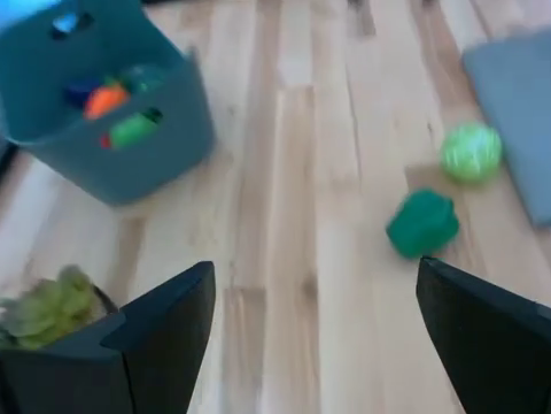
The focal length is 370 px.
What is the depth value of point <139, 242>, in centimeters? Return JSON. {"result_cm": 37.7}
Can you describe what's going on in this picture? A dark gripper is held open over a light wooden surface. A teal bin with colorful items inside sits at the upper left, with a succulent-like plant below it. On the right are two green objects and a flat blue-grey item.
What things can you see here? A teal bin of colorful items, a succulent-like plant, two green objects, a flat blue-grey item and dark gripper fingers.
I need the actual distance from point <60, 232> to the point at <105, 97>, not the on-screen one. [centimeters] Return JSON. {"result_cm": 18.6}
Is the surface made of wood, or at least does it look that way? Yes, it looks like wood.
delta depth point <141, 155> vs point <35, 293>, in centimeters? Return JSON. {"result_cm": 9.5}
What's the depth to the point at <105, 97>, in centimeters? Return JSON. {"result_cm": 48.0}
